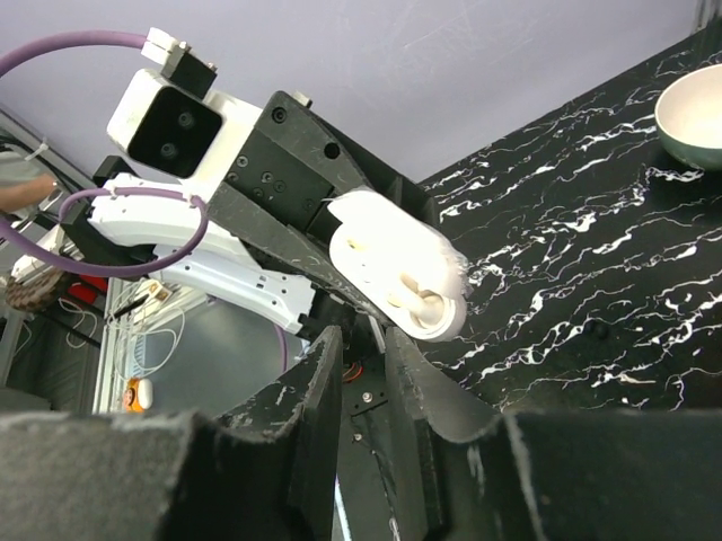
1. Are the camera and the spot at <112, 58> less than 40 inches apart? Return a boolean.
True
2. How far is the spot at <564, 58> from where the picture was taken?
Depth: 741 millimetres.
